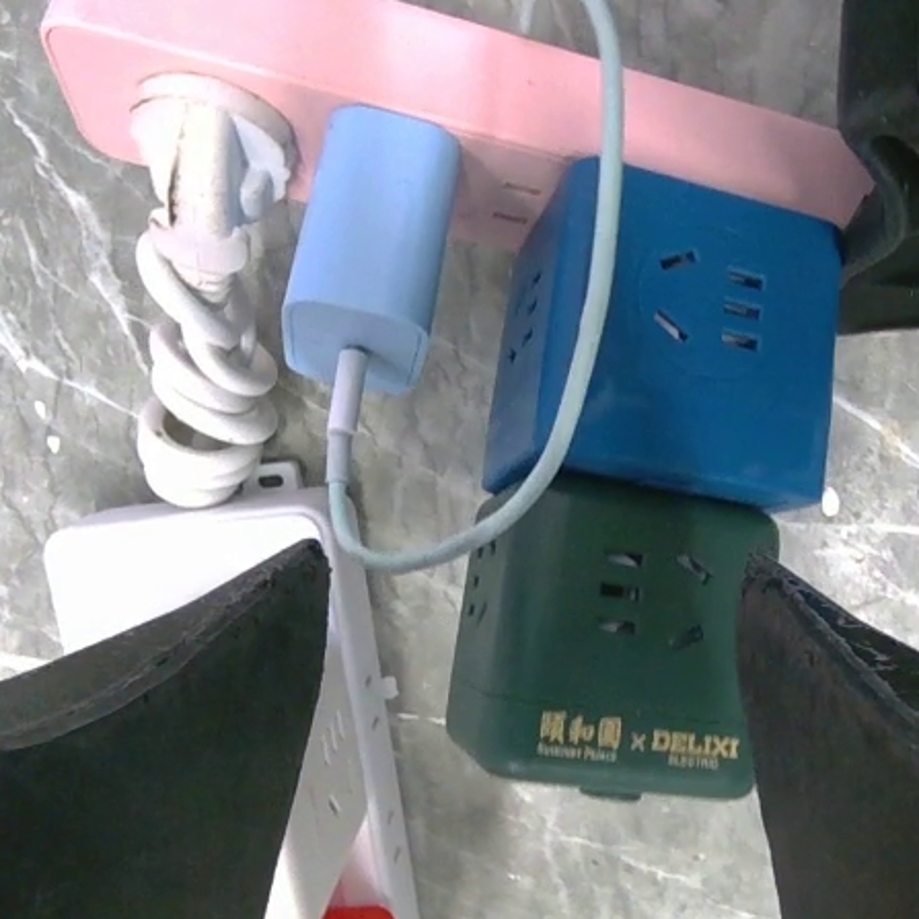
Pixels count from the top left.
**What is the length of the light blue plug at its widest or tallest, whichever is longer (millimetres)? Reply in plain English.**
It comes to about 46 millimetres.

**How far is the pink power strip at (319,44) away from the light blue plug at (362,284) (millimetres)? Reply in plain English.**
About 51 millimetres.

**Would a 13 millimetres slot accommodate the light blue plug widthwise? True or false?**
false

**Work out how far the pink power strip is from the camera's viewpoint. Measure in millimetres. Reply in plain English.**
It's about 172 millimetres away.

